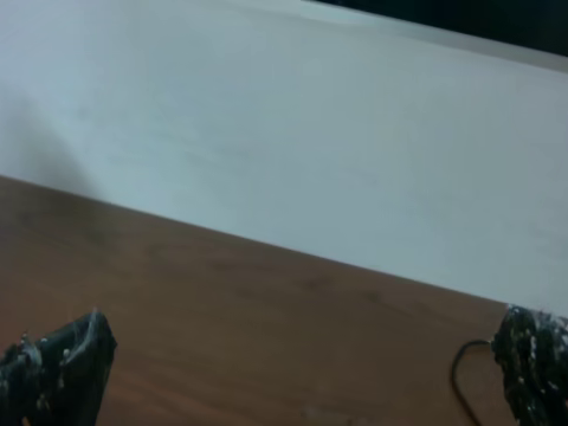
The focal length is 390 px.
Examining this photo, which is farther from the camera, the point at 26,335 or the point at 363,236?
the point at 363,236

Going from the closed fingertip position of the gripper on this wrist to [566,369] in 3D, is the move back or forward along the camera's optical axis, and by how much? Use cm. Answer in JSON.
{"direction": "back", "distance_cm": 2.6}

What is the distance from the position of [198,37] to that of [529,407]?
1.940ft

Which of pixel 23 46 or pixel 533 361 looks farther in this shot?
pixel 23 46

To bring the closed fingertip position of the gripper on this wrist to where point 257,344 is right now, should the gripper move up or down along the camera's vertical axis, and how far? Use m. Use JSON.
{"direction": "down", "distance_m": 0.115}

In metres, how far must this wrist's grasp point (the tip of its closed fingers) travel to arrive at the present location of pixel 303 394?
0.324

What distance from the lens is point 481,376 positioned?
0.453 m

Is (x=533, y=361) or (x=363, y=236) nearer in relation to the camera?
(x=533, y=361)

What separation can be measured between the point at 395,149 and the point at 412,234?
0.469 feet

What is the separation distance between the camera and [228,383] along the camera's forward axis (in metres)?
0.379

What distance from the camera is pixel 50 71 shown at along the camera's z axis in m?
0.615

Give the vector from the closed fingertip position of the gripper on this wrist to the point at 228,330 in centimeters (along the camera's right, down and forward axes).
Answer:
(-6.6, 10.2, 35.3)

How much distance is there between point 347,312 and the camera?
52.0cm

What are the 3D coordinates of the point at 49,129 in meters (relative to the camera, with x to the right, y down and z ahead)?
(-0.392, -0.140, 0.651)

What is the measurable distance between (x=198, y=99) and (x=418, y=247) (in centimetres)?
42.0

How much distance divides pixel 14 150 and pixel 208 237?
37.4cm

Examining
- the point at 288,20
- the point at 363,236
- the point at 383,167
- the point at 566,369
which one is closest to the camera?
the point at 566,369

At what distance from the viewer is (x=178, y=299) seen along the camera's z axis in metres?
0.482

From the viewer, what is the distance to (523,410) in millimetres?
83

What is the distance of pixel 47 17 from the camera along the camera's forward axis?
0.585m

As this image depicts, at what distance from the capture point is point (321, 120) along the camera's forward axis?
0.573 meters

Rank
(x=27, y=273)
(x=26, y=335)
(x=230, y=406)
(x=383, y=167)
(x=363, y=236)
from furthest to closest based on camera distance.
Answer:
(x=363, y=236) > (x=383, y=167) > (x=27, y=273) > (x=26, y=335) > (x=230, y=406)

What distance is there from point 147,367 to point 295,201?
33.5 cm

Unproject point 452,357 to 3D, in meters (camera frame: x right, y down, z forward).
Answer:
(0.213, 0.183, 0.476)

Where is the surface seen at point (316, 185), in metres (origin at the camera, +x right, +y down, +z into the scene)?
(0.053, -0.044, 0.610)

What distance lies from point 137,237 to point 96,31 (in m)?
0.316

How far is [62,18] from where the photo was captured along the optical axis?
58.2 cm
